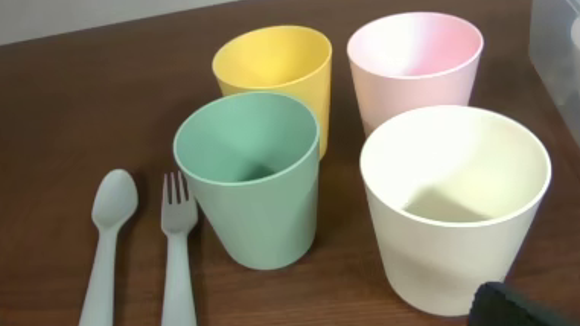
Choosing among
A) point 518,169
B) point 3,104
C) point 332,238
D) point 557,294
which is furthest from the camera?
point 3,104

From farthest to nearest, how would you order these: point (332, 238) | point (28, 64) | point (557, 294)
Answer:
point (28, 64)
point (332, 238)
point (557, 294)

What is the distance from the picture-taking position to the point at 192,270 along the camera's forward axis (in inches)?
12.00

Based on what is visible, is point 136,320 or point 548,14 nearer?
point 136,320

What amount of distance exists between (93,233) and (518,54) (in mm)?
367

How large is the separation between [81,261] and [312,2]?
38.6cm

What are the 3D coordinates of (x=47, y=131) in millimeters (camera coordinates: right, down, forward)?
(-228, -29, 444)

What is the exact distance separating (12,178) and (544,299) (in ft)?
1.281

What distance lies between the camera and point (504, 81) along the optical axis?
1.313 feet

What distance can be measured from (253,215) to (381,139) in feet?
0.241

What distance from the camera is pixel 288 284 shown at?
0.289m

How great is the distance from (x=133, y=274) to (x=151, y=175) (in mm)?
92

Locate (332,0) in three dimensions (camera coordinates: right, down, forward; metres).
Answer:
(0.047, -0.184, 0.560)

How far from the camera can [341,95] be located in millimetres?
419

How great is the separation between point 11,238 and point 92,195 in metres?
0.064

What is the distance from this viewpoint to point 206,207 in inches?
10.31

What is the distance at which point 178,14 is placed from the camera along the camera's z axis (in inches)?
23.63

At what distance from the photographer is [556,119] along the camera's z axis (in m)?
0.359

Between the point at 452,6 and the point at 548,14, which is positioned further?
the point at 452,6

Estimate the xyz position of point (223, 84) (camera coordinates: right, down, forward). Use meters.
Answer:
(-0.043, -0.050, 0.312)

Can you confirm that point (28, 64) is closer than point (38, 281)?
No

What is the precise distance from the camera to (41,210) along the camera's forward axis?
14.30 inches

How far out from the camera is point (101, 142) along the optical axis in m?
0.419
